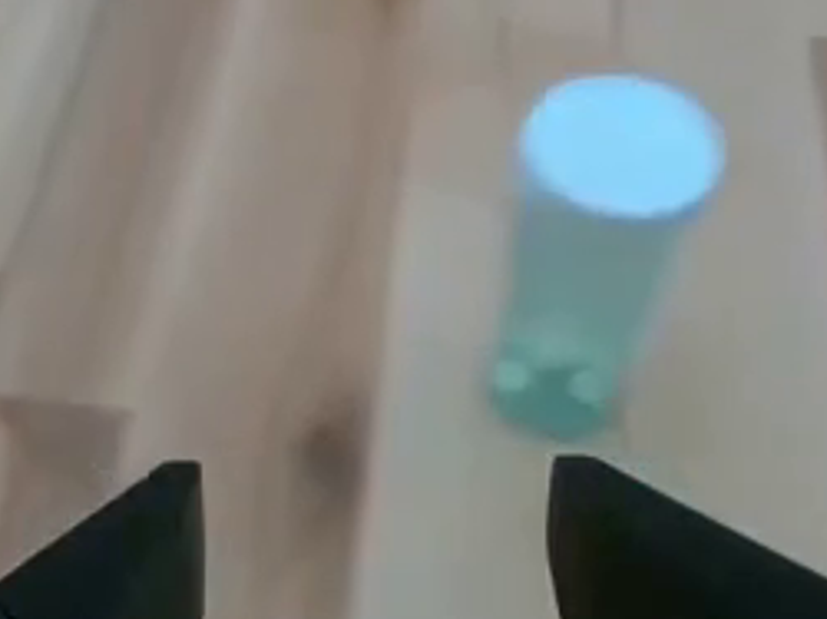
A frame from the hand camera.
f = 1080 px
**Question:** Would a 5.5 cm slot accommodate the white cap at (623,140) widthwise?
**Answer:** Yes.

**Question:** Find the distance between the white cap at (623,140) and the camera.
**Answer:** I'd say 15.5 cm.

